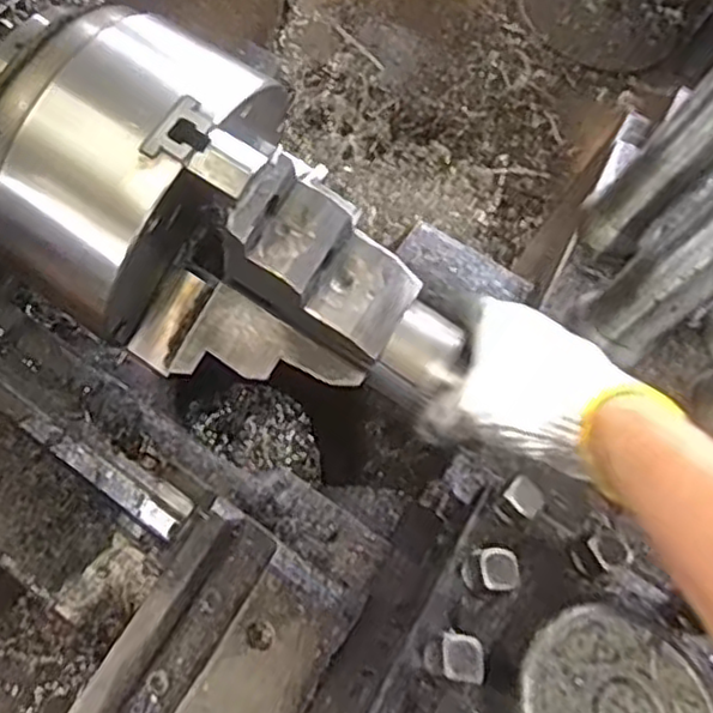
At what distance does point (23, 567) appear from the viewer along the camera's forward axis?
24.80 inches

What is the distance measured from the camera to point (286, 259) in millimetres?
447

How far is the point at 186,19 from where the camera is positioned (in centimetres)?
72.4

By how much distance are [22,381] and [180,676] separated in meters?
0.24

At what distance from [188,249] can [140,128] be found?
0.397 ft

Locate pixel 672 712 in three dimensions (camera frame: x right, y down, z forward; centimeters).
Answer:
(12.0, 13.7, 37.9)

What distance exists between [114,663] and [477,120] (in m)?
1.55

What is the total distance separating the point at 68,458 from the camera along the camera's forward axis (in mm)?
584

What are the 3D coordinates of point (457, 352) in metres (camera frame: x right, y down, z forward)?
(0.054, -0.006, 0.487)

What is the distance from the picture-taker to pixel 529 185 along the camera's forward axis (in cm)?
177.5

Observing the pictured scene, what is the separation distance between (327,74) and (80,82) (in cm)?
138.6

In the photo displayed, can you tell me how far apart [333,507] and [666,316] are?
0.27 meters

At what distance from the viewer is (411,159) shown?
167.0cm

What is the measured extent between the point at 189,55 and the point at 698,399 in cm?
43.0

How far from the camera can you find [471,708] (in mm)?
394

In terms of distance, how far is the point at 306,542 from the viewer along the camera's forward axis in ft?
2.02

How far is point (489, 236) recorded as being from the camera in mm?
1719

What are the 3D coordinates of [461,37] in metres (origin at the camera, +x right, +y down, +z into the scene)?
(0.260, -0.811, 1.963)
